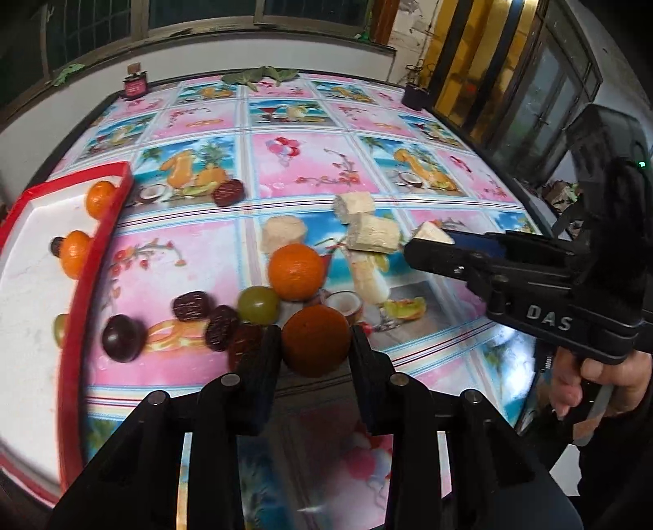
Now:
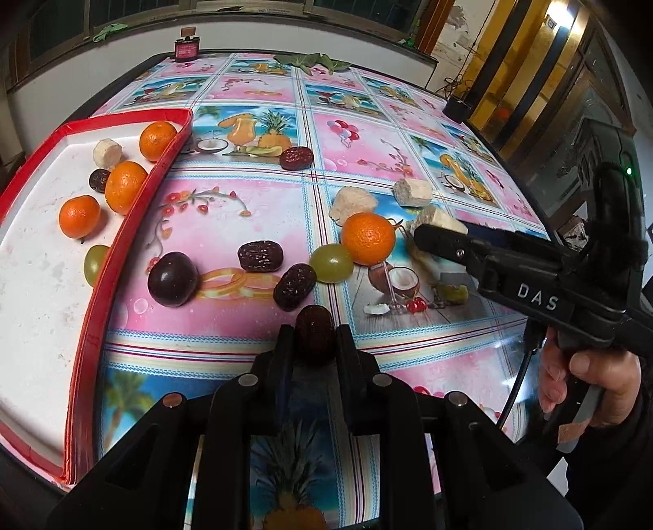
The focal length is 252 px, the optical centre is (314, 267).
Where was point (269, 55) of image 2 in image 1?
[217, 77]
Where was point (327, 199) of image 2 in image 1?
[260, 232]
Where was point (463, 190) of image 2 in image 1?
[421, 185]
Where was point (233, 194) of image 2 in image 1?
[169, 244]
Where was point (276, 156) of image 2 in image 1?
[211, 193]
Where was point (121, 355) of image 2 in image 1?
[95, 406]
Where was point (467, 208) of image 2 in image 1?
[425, 205]
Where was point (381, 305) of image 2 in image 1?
hidden
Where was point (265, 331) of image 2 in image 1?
[202, 377]
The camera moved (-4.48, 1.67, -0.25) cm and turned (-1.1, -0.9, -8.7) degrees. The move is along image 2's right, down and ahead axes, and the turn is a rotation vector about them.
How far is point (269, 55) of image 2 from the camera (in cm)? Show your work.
In image 1: (217, 77)
Lens distortion: too large to triangulate
Estimated depth ≈ 43.3 cm
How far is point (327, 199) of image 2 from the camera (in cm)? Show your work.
In image 1: (260, 232)
Lens distortion: small
Corrected for the turn = (260, 232) rotated by (1.1, 0.9, 8.7) degrees = (270, 220)
Shift in x = 270 - 327 = -57 px
Pixels from centre = 270 - 314 = -44 px
Depth = (focal length · move right - pixels from centre · move ahead) / shift = (252 · (-4.48) - (-44) · (-0.25)) / (-57) = (-1128.96 - 11) / (-57) = -1139.96 / (-57) = 20.0 cm
